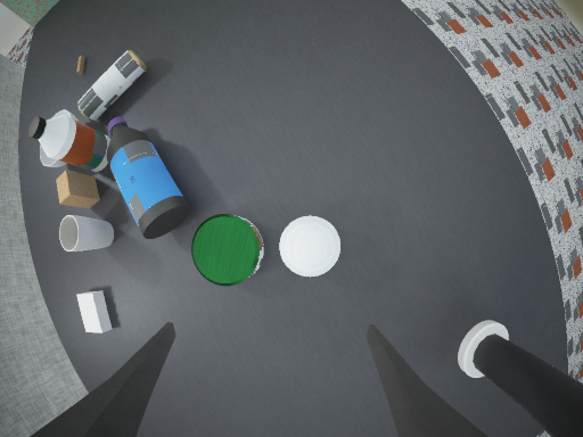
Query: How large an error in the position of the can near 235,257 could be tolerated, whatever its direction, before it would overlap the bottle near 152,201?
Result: ~0.028 m
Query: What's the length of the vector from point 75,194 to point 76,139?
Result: ~0.081 m
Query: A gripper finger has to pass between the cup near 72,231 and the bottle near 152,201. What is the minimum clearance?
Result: ~0.069 m
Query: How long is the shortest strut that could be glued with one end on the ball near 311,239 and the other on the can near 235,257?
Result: ~0.023 m
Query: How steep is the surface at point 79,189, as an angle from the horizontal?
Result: ~90°
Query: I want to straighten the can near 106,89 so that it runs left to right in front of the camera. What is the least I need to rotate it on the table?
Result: ~39°
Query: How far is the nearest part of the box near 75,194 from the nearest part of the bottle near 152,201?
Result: ~0.071 m
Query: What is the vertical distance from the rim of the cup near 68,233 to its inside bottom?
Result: ~0.077 m
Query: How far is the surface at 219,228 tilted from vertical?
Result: ~90°
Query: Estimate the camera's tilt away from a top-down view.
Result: ~6°
